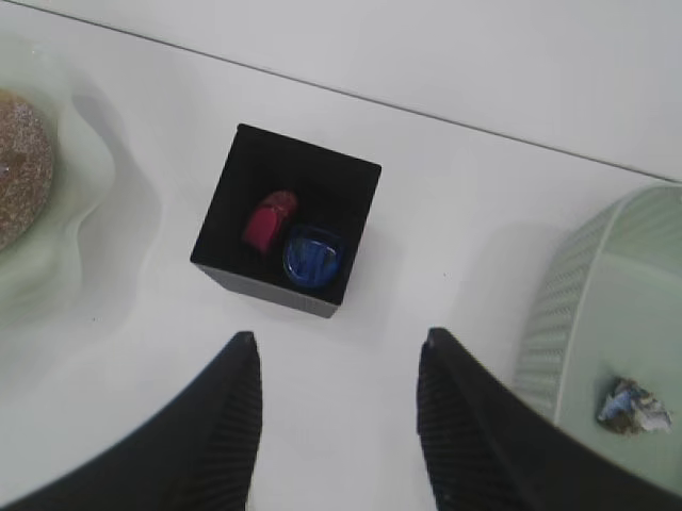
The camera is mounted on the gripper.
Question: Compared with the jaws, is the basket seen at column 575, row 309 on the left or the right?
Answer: The basket seen at column 575, row 309? right.

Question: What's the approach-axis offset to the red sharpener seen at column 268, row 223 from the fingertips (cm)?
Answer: 16.2 cm.

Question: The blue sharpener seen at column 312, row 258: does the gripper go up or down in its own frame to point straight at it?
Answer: Shift down.

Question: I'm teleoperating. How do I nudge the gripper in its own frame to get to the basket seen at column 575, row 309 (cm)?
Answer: Using the gripper's own axes, the move from the fingertips to the basket seen at column 575, row 309 is 11.6 cm to the right, 6.3 cm down and 11.1 cm forward.

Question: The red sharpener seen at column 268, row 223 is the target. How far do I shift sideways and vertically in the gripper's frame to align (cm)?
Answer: The gripper should go 3.5 cm to the left and 3.8 cm down.

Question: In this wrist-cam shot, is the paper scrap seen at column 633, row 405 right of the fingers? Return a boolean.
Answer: True

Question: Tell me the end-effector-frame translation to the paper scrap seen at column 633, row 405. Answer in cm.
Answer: Using the gripper's own axes, the move from the fingertips to the paper scrap seen at column 633, row 405 is 17.6 cm to the right, 14.7 cm down and 13.7 cm forward.

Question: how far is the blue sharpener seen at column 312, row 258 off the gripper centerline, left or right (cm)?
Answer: Roughly 1.2 cm to the left.

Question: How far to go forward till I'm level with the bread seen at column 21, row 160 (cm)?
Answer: 19.4 cm in the pointing direction.

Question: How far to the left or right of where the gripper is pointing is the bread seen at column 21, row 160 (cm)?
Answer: Maybe 17.5 cm to the left.

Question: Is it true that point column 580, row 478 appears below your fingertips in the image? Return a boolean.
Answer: True.

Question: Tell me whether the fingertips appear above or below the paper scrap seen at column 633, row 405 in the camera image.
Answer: In the camera image, the fingertips are above the paper scrap seen at column 633, row 405.

